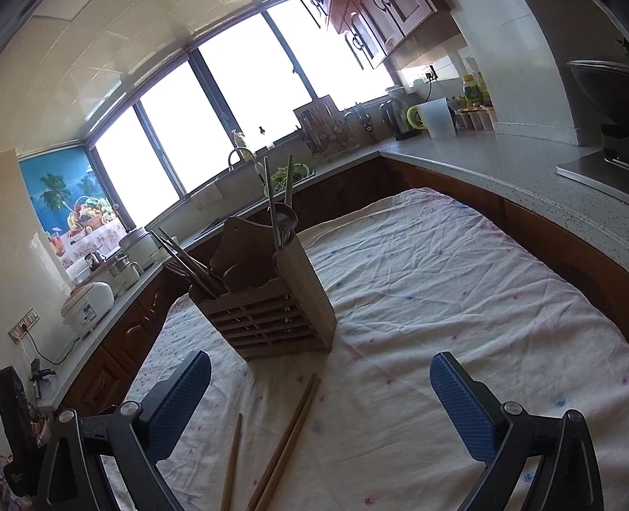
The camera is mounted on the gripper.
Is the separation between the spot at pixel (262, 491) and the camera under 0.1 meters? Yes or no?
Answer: no
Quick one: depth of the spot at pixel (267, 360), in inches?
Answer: roughly 13.5 inches
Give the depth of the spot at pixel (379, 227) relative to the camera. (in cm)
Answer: roughly 54.5 centimeters
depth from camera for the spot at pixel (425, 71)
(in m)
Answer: roughly 1.219 meters
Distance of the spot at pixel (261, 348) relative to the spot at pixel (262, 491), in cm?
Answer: roughly 19.5 centimeters
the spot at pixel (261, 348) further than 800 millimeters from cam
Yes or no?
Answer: no
